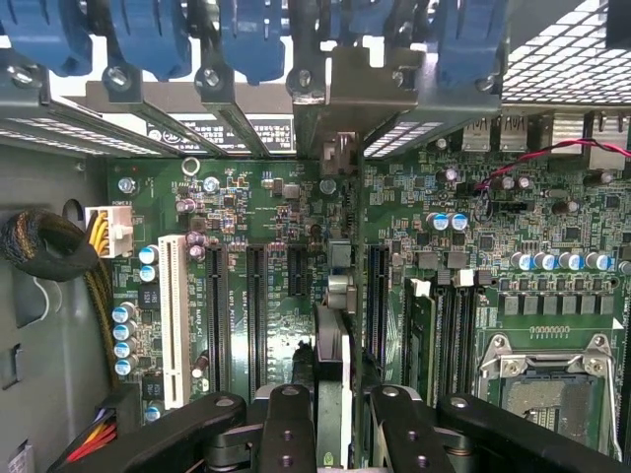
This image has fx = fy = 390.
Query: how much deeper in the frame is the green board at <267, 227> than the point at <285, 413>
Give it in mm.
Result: 104mm.
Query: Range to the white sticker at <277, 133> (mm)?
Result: 195mm.
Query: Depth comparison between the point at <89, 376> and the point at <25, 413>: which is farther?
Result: The point at <89, 376>.
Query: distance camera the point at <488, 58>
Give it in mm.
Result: 75mm.
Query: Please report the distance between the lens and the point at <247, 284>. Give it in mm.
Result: 198mm.
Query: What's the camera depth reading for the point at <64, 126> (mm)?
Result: 111mm.
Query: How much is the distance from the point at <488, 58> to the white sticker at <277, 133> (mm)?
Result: 132mm.
